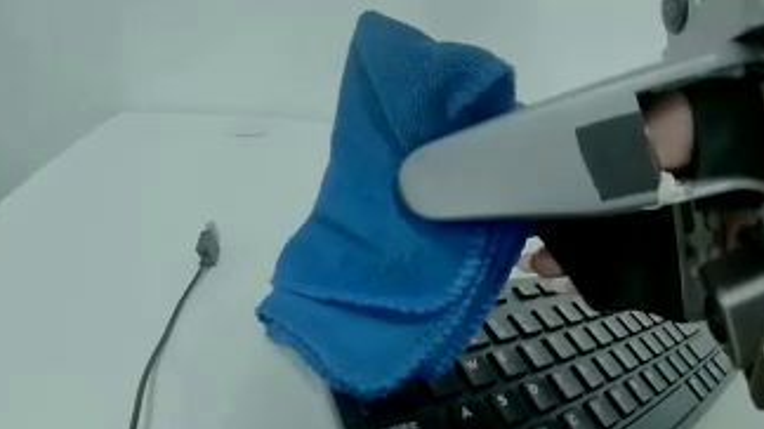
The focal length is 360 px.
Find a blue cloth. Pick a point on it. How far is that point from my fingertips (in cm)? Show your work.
Where the fingertips would meet: at (375, 425), depth: about 11.0 cm
Blue cloth: at (383, 293), depth: about 12.9 cm
Ahead = object depth - fingertip depth = 12.9 - 11.0 = 1.9 cm
Right of the fingertips: about 0.4 cm
Down from the fingertips: about -4.2 cm
Straight-line distance = sqrt(ahead^2 + right^2 + down^2) = sqrt(1.9^2 + 0.4^2 + (-4.2)^2) = 4.6 cm
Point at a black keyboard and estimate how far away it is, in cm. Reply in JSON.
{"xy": [567, 390], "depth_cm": 14.2}
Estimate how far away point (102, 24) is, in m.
0.39
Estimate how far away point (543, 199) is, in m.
0.09
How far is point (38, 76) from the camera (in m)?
0.40
